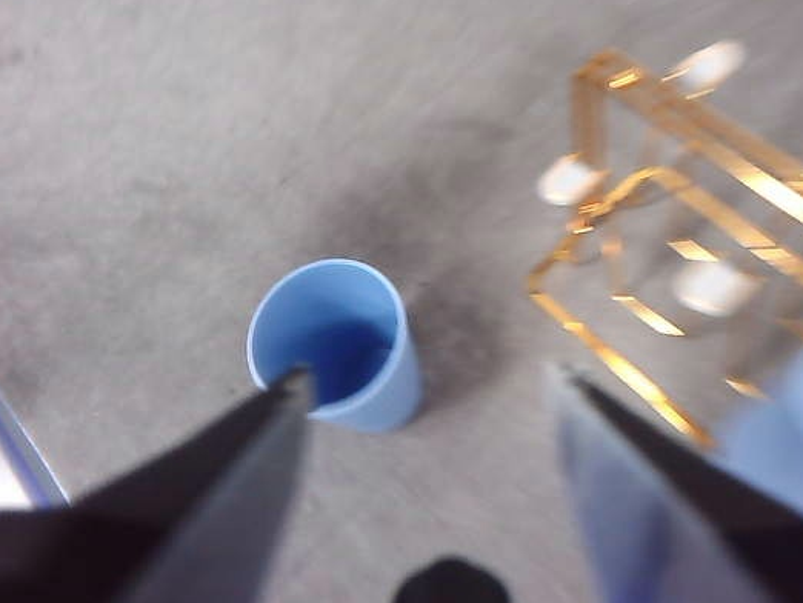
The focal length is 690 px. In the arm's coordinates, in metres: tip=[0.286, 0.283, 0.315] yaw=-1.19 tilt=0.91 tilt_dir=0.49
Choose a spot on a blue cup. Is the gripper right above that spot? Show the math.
Blue cup: at (333, 316)
Spot straight below the gripper: (510, 565)
Offset right in the picture ≈ -0.097 m
Offset up in the picture ≈ 0.128 m
Picture right, in the arm's axes = (cos(yaw), sin(yaw)) = (cos(-1.19), sin(-1.19)) = (0.372, -0.928)
Picture up, in the arm's axes = (-sin(yaw), cos(yaw)) = (0.928, 0.372)
Move = offset right * picture right + offset up * picture up = -0.097 * (0.372, -0.928) + 0.128 * (0.928, 0.372) = (0.083, 0.138) m
New position = tip + move = (0.286, 0.283) + (0.083, 0.138) = (0.369, 0.421) m
Distance to move = sqrt(0.083^2 + 0.138^2) = 0.161 m
Lined up (within 0.02 m)? 0.161 >= 0.02, so no
